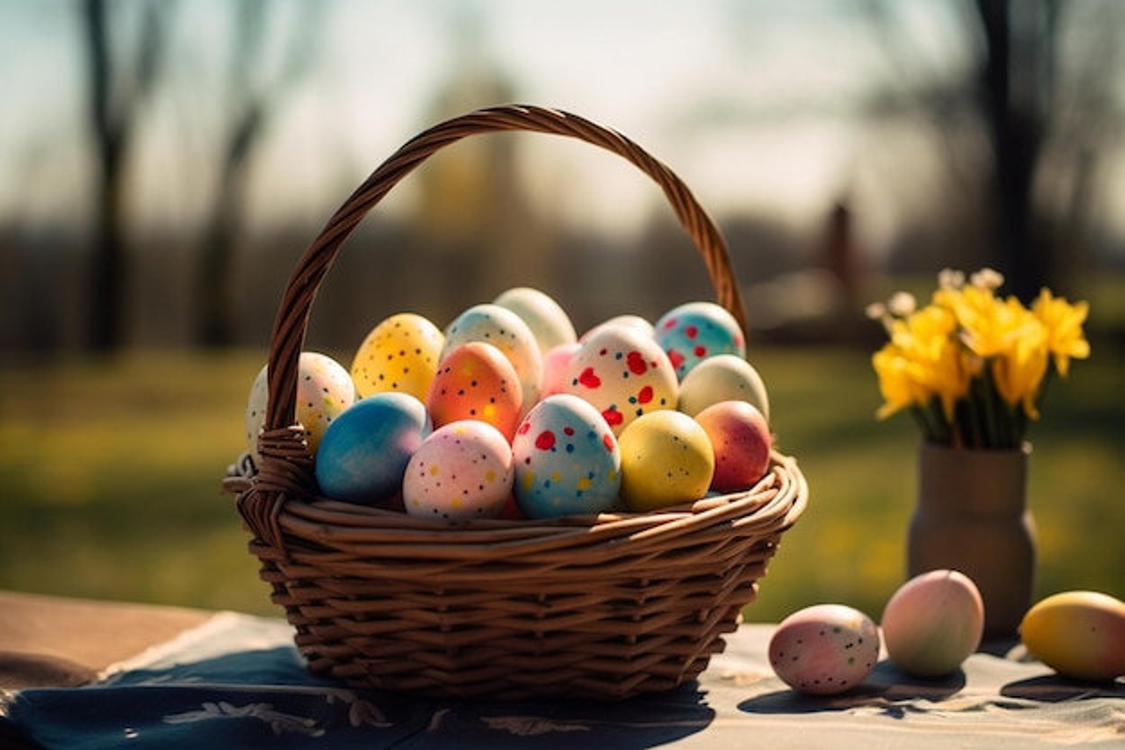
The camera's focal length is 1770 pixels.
(1) Judging by the image, how wide do you think the ceramic vase is in centimeters? Roughly is fine. Format: JSON
Solution: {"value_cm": 8}
(2) I'd like the real length of the ceramic vase, please. (in centimeters) Roughly is fine. Format: JSON
Solution: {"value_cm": 12}
(3) In this image, is the easter egg seen at (565, 459) narrower than 2 cm? Format: JSON
Solution: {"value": false}
(4) Quick check: width of the pink egg seen at (823, 650) in centimeters? Roughly is fine. Format: JSON
Solution: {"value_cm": 5}
(5) Give your best guess for how wide the wicker basket is. (in centimeters) Roughly is fine. Format: JSON
Solution: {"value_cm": 27}
(6) Measure the width of the yellow flower bouquet from the image. (in centimeters) Roughly is fine. Format: JSON
Solution: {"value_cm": 12}
